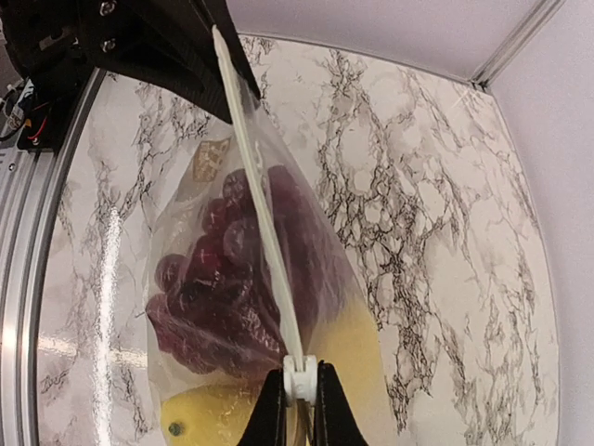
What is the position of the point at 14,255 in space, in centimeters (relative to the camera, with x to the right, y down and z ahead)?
(-30.5, 3.9, 26.1)

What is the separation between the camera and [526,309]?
1.217ft

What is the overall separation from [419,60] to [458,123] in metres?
0.176

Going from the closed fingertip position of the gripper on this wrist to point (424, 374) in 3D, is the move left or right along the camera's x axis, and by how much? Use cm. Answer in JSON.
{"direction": "right", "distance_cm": 15.1}

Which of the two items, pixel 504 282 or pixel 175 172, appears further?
pixel 504 282

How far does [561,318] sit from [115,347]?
629 millimetres

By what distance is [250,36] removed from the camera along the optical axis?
17.68 inches

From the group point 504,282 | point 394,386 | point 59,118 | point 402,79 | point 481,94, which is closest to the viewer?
point 394,386

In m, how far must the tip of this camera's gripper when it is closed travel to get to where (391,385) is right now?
0.262

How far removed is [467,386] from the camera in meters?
0.313

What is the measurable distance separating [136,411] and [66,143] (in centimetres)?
31.5

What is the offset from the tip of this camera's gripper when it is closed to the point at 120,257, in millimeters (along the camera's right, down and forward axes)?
(-172, -14, 198)

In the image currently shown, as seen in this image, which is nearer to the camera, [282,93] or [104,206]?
[104,206]

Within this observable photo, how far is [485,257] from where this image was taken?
38.5cm

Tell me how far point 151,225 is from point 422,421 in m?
0.366

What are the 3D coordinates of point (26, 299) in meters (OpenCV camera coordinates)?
(-0.277, 0.083, 0.250)

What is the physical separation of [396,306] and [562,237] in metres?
0.355

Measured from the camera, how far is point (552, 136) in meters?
0.425

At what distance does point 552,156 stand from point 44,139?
30.68 inches

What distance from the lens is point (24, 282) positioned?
255 millimetres

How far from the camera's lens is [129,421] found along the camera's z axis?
0.772 feet

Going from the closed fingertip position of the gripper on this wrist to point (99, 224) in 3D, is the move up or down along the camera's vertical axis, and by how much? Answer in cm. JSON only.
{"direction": "up", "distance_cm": 4.8}

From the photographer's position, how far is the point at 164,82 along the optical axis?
0.352ft

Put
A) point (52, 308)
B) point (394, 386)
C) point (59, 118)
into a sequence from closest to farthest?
point (52, 308), point (394, 386), point (59, 118)

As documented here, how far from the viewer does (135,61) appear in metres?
0.105

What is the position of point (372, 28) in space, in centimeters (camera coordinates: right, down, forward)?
(15.3, -35.5, 50.6)

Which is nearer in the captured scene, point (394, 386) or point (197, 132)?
point (394, 386)
